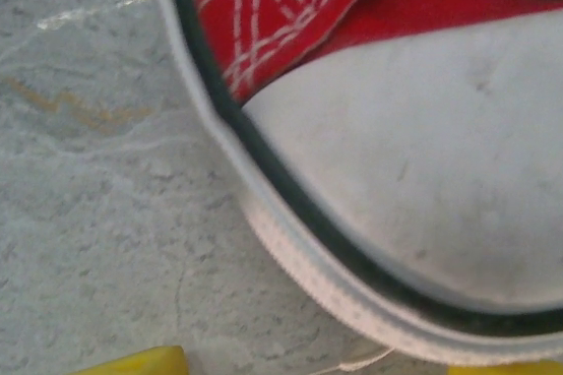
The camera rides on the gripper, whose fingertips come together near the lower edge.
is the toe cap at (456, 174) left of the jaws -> no
